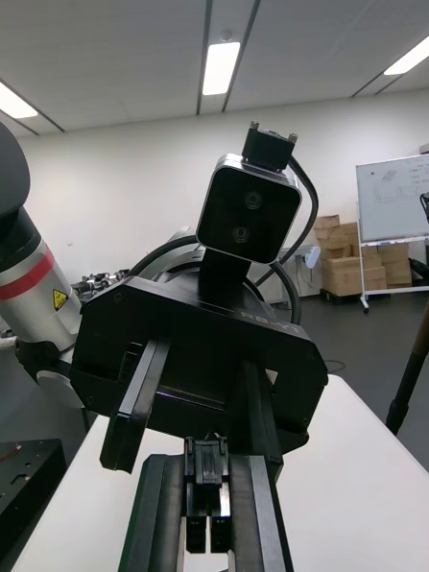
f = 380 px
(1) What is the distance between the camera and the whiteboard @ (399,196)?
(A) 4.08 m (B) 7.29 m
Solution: (A)
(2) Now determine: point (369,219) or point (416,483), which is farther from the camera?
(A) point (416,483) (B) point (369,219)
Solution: (B)
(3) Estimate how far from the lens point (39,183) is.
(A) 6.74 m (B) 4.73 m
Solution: (B)
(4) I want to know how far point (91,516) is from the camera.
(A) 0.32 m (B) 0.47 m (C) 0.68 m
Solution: (C)
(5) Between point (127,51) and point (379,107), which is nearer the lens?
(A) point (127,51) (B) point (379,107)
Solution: (A)
